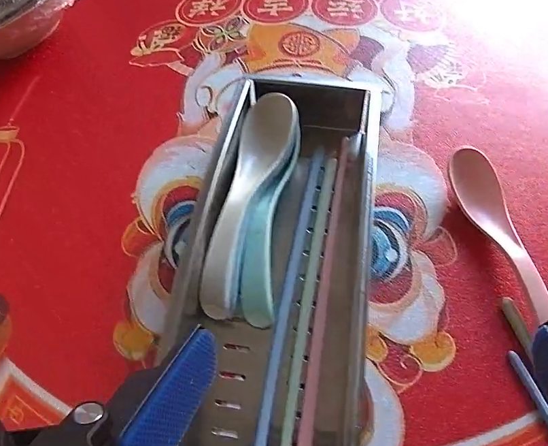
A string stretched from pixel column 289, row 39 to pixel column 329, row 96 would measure 12.4 centimeters.
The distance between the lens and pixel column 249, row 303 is 22.6 centimeters.
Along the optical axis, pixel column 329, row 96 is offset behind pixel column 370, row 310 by 4.4 centimeters.
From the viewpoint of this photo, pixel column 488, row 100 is 31.1 centimeters away.
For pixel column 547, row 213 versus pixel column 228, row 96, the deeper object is pixel column 228, row 96.
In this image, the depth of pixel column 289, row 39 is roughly 36.3 centimeters.
